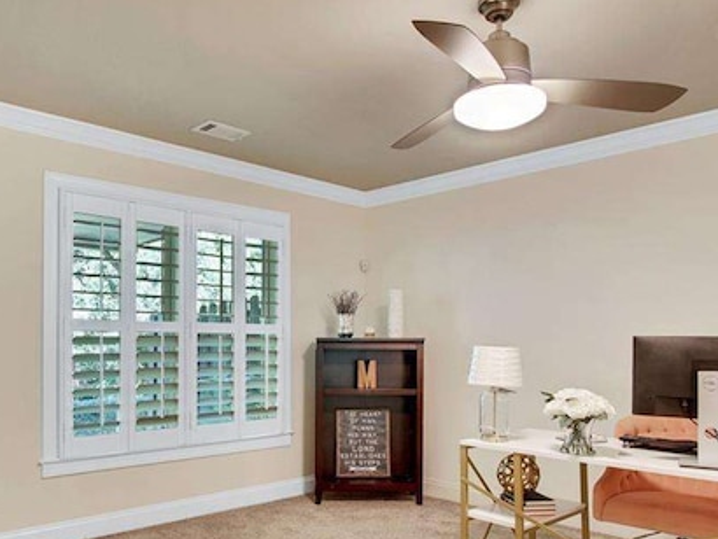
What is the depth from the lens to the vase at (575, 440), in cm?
268.9
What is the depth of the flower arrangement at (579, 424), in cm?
268.8
